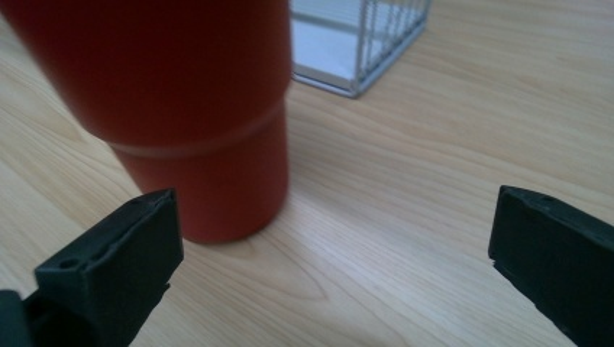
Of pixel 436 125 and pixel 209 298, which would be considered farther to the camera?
pixel 436 125

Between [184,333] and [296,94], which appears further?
[296,94]

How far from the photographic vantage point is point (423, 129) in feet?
0.719

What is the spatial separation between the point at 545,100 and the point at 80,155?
33.8cm

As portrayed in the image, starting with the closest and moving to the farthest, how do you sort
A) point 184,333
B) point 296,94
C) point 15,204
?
1. point 184,333
2. point 15,204
3. point 296,94

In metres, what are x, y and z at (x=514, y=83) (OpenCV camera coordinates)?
(0.171, -0.074, 0.257)

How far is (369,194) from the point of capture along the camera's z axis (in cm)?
18.2

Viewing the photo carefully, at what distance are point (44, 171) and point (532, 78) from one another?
369 millimetres

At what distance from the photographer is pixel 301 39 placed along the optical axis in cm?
27.9

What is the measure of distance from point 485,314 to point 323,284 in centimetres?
7.2

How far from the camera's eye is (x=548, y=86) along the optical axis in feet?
0.827

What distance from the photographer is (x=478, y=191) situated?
0.596 ft

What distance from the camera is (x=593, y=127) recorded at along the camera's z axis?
0.216 m

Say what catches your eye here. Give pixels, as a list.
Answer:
- cup [196, 93]

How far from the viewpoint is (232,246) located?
0.161 metres

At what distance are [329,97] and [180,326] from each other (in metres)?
0.183

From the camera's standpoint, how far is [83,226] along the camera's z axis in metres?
0.170

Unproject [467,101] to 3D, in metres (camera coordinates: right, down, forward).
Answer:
(0.123, -0.055, 0.240)
